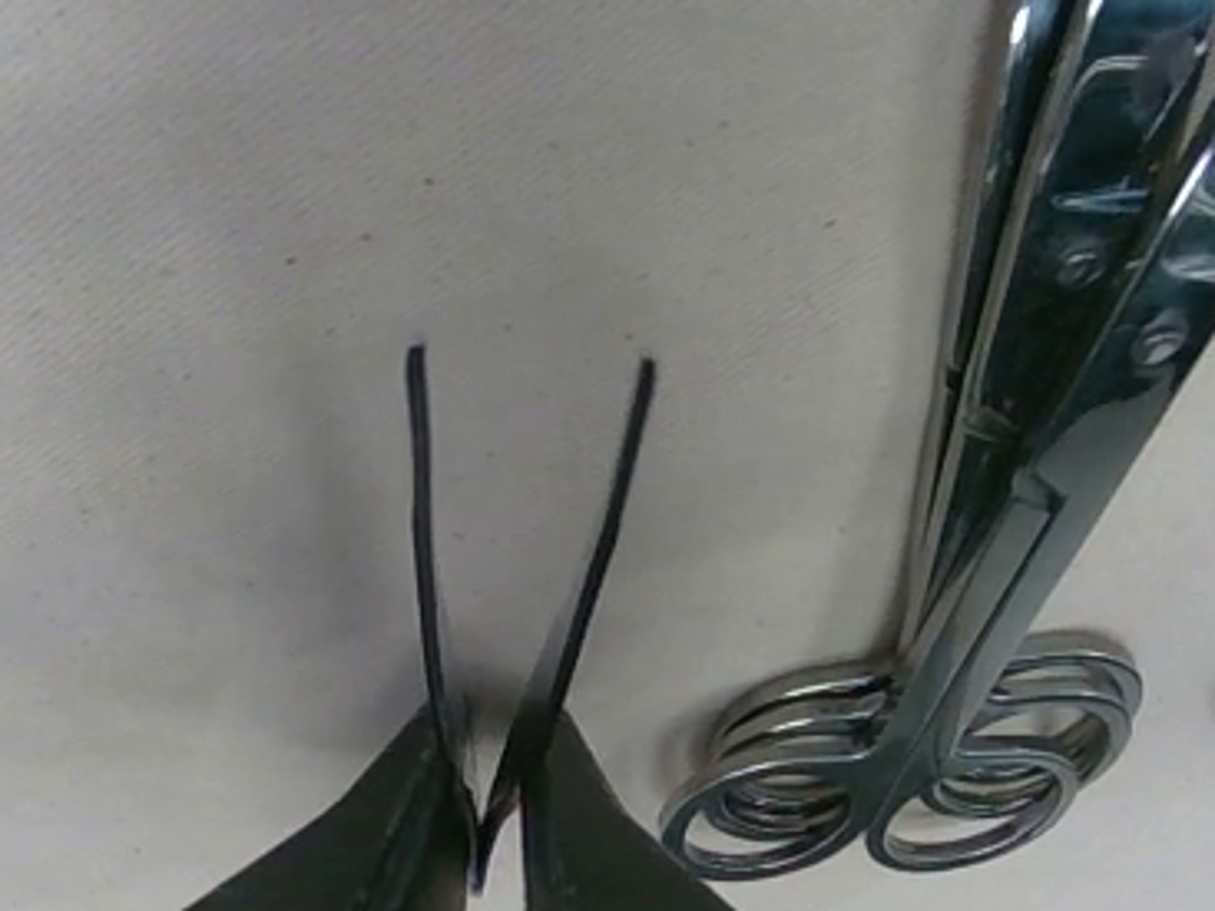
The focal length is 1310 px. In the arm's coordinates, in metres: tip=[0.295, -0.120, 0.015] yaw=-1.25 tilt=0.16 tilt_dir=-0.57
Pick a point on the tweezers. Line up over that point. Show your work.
Tweezers: pixel (432, 564)
Spot straight below the gripper: (502, 727)
Gap right in the picture ≈ -0.007 m
Gap up in the picture ≈ 0.028 m
Picture right, in the arm's axes = (cos(yaw), sin(yaw)) = (cos(-1.25), sin(-1.25)) = (0.315, -0.949)
Picture up, in the arm's axes = (-sin(yaw), cos(yaw)) = (0.949, 0.315)
Move = gap right * picture right + gap up * picture up = -0.007 * (0.315, -0.949) + 0.028 * (0.949, 0.315) = (0.024, 0.015) m
New position = tip + move = (0.295, -0.120) + (0.024, 0.015) = (0.319, -0.105) m
Distance to move = sqrt(0.024^2 + 0.015^2) = 0.028 m
Lined up before the move (within 0.02 m)? 0.028 >= 0.02, so no
